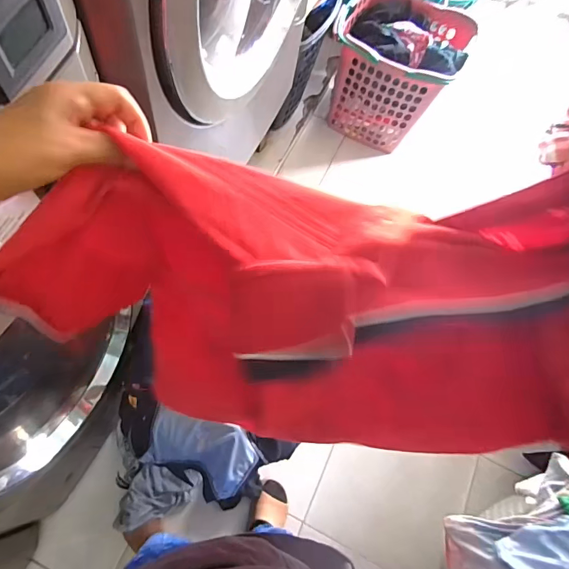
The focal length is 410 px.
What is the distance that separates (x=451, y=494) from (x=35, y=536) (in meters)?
1.115

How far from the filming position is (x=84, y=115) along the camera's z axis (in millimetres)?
250

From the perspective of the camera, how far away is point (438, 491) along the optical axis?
121.3 cm

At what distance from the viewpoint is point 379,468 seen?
1.232m

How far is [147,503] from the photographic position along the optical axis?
102.7 centimetres

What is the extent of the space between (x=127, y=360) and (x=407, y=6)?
1483mm

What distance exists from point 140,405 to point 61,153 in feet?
2.175

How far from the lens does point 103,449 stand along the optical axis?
1127mm

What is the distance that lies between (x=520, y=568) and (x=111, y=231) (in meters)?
0.940

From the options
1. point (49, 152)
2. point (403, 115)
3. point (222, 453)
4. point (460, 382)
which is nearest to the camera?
point (49, 152)

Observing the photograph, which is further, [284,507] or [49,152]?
[284,507]

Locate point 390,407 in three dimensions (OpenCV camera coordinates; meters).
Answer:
(0.100, 0.121, 0.420)

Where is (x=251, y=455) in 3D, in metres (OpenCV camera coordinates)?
(-0.069, 0.328, 0.786)

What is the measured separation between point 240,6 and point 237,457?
881 mm

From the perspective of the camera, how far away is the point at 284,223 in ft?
0.884

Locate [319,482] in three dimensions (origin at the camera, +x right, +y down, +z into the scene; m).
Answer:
(0.090, 0.564, 1.194)

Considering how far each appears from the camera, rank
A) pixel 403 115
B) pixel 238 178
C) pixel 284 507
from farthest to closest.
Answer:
pixel 403 115
pixel 284 507
pixel 238 178

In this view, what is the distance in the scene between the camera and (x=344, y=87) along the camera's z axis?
1496 mm

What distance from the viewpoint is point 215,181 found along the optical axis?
10.59 inches

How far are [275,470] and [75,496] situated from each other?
573 mm

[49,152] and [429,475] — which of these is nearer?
[49,152]

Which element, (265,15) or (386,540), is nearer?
(265,15)

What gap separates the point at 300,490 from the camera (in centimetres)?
117.1
